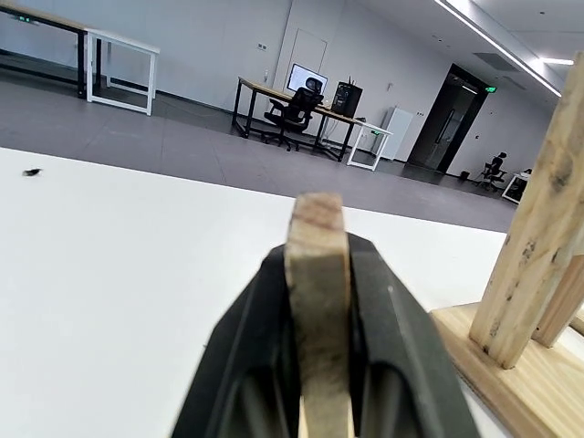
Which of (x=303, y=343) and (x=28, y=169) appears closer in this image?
(x=303, y=343)

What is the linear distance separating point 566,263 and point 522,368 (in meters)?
0.111

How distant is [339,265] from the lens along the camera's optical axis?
62mm

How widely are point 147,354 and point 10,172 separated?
299mm

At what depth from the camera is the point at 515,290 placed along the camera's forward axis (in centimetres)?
22.8

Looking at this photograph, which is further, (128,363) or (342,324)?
(128,363)

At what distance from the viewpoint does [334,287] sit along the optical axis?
2.47 inches

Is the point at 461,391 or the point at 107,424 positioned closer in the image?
the point at 461,391

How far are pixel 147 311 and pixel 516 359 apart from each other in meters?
0.315

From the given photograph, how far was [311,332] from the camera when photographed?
66mm

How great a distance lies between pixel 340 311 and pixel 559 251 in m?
0.227

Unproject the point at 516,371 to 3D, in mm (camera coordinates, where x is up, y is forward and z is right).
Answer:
(-123, 244, 190)

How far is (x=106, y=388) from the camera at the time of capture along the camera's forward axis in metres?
0.164

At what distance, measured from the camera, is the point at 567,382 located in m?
0.252

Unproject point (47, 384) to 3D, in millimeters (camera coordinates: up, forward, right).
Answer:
(-86, 156, -145)

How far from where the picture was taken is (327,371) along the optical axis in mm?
70

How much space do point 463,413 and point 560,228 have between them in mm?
225

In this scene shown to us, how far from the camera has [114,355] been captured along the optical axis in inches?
7.14

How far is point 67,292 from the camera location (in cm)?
21.1

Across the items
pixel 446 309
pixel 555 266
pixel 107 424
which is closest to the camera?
pixel 107 424

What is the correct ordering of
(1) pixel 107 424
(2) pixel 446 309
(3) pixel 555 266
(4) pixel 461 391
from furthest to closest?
(2) pixel 446 309
(3) pixel 555 266
(1) pixel 107 424
(4) pixel 461 391

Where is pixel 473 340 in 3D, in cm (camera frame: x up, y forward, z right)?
(-10.3, 26.6, 16.4)

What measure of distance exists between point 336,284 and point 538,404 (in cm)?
26.9
